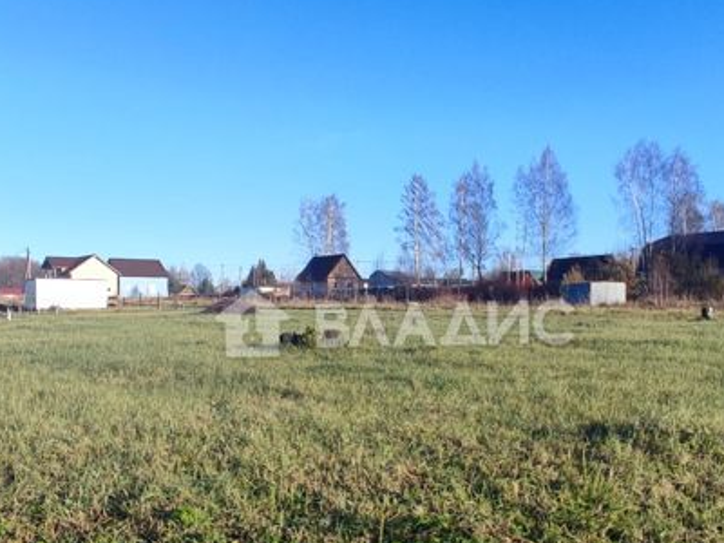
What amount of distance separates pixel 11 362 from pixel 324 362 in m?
5.93

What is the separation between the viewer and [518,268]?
46872mm

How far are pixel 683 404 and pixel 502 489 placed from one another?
3.16 meters

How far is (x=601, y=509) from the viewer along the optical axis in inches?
140

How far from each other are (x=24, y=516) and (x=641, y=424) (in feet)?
14.7

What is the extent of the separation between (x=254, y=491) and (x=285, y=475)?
12.7 inches

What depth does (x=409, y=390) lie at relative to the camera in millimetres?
7755

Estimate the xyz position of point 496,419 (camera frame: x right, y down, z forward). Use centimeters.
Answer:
(123, 137, 598)

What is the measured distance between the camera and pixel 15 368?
11.4 meters

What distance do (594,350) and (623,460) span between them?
8074 mm

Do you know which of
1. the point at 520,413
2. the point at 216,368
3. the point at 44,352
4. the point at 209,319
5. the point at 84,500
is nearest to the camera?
the point at 84,500

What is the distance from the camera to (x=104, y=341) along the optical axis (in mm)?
18078

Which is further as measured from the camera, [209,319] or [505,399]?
[209,319]

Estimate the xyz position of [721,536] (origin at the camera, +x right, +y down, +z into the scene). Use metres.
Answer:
(1.79, 1.33, 3.17)

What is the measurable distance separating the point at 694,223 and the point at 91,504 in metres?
46.8

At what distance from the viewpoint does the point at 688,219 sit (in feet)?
144

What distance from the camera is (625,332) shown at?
1629 cm

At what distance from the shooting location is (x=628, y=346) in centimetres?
1246

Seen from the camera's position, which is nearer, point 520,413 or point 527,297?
point 520,413

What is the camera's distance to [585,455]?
4.57 metres

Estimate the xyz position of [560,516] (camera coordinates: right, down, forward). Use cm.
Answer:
(107, 134, 349)

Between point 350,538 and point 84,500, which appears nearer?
point 350,538

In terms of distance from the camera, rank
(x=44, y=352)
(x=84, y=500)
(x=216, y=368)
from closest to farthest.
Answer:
1. (x=84, y=500)
2. (x=216, y=368)
3. (x=44, y=352)
